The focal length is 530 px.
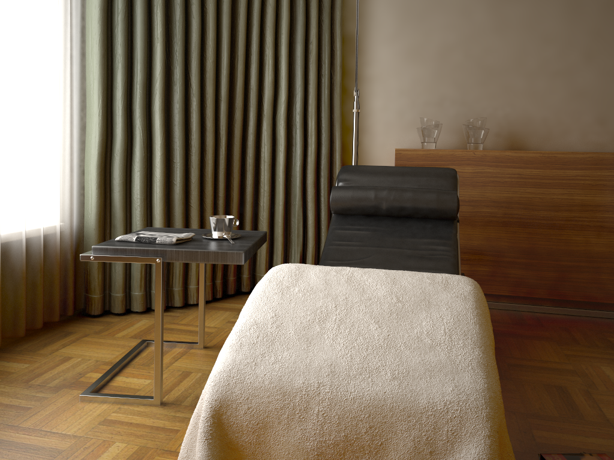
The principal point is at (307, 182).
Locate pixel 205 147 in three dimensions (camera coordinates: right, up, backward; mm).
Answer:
(-561, 195, -2922)

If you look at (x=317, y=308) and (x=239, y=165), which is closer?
(x=317, y=308)

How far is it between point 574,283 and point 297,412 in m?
2.35

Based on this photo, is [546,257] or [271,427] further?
[546,257]

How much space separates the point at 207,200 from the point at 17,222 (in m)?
0.97

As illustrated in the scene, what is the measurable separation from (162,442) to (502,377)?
1.28 metres

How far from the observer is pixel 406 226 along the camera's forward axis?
2362 millimetres

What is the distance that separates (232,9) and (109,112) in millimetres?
921

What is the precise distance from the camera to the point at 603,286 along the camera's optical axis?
2.86m

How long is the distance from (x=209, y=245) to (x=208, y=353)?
0.65 metres

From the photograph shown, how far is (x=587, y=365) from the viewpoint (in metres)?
2.19

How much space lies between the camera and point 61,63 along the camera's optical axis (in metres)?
2.51

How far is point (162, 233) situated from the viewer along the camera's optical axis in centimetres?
196

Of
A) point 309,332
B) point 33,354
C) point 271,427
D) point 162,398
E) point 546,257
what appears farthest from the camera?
point 546,257

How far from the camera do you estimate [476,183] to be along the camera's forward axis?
2.98 meters

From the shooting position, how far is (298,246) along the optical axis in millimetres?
3238

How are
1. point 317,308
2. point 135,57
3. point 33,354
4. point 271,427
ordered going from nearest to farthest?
point 271,427
point 317,308
point 33,354
point 135,57

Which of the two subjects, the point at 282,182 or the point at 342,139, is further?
the point at 342,139

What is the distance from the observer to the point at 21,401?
1754 millimetres

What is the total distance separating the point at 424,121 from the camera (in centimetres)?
315

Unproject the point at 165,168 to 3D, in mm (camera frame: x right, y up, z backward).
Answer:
(-737, 75, -2765)

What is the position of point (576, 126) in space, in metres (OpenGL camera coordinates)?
(1.66, 0.34, -3.26)

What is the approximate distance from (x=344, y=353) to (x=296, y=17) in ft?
8.09
